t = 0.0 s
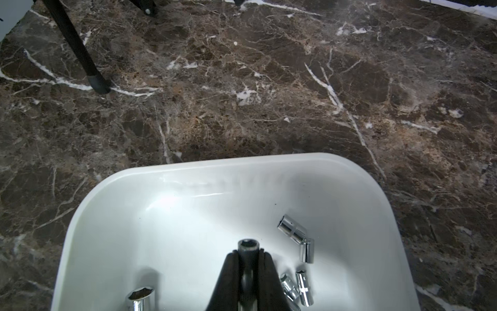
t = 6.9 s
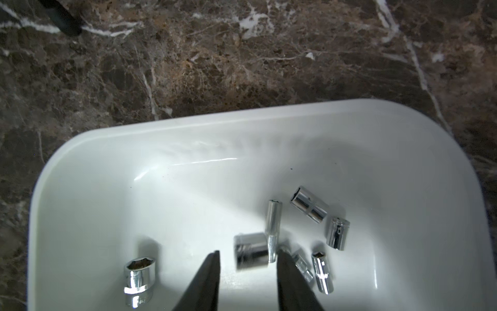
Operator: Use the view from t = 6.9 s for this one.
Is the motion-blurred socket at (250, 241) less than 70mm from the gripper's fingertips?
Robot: yes
